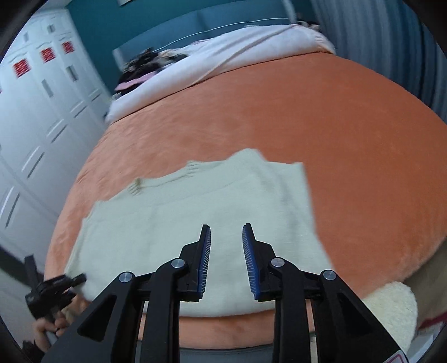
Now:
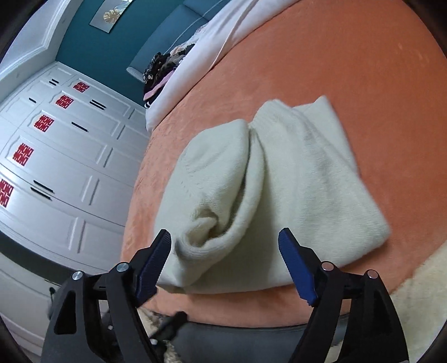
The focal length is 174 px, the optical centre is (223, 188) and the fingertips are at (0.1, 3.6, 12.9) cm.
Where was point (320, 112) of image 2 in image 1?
[294, 175]
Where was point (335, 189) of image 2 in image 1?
[298, 244]
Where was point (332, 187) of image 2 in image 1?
[296, 243]
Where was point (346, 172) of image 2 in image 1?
[307, 232]
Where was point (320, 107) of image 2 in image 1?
[294, 172]
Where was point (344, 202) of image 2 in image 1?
[304, 255]
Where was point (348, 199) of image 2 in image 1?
[307, 253]
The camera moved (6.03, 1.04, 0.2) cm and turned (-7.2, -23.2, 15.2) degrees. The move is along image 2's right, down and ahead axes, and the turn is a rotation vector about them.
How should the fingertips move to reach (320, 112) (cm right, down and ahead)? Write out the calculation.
Same point in image 1: (294, 175)
Lens distortion: too large to triangulate
Estimated depth ≈ 18.9 cm
Right of the camera ≈ 12.9 cm
Down from the camera ≈ -10.2 cm
From the fingertips = (right, down, depth) - fingertips = (12.9, -10.2, 18.9) - (0.1, 3.6, 12.9) = (12.8, -13.8, 6.0) cm
Between the fingers? no
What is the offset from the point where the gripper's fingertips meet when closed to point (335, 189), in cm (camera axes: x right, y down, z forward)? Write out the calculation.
Same point in image 1: (298, 244)
Lens distortion: large, but it mostly cancels out here
Corrected for the turn = (298, 244) rotated by (7.2, 23.2, -15.2) degrees = (416, 196)
Shift in x = 416 - 335 = 81 px
Pixels from centre = 416 - 223 = 193 px
Depth = (focal length × move right - pixels from centre × move ahead) / shift = (174 × 6.03 - 193 × 0.2) / 81 = (1049.22 - 38.6) / 81 = 1010.62 / 81 = 12.5 cm
Right of the camera ≈ 9.5 cm
Down from the camera ≈ 0.1 cm
From the fingertips = (right, down, depth) - fingertips = (9.5, 0.1, 12.5) - (0.1, 3.6, 12.9) = (9.4, -3.5, -0.4) cm
Between the fingers? no
